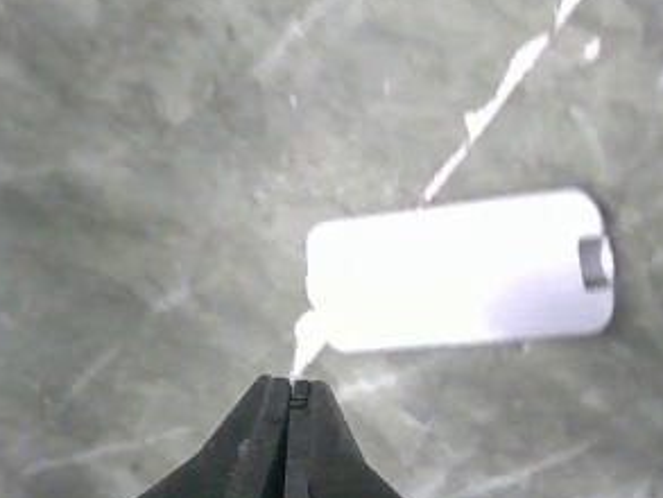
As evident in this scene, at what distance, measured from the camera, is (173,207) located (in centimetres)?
21.5

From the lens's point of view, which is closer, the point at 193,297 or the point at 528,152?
the point at 528,152

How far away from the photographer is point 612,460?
195 millimetres

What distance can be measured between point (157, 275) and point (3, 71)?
0.058 m

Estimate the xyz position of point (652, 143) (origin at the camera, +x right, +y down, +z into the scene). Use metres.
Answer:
(0.058, -0.019, 0.179)

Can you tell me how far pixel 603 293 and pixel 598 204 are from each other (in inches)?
0.68

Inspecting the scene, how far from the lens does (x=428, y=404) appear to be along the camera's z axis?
0.205m

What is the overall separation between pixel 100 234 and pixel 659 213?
12.0cm

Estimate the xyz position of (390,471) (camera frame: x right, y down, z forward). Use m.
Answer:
(0.013, 0.048, 0.212)

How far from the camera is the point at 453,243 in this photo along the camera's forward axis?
7.71 inches

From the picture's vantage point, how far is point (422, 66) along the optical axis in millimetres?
190

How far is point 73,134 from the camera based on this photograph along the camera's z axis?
21.9cm

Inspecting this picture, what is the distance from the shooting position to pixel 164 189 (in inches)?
8.44

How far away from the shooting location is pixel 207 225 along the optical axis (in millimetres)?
213

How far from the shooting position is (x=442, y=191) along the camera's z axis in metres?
0.194

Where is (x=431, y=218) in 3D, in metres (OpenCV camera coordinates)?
(0.020, -0.006, 0.196)

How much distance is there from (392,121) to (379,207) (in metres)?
0.018

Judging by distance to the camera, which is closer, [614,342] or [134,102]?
[614,342]

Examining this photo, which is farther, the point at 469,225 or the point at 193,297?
the point at 193,297

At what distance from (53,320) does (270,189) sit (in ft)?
0.217
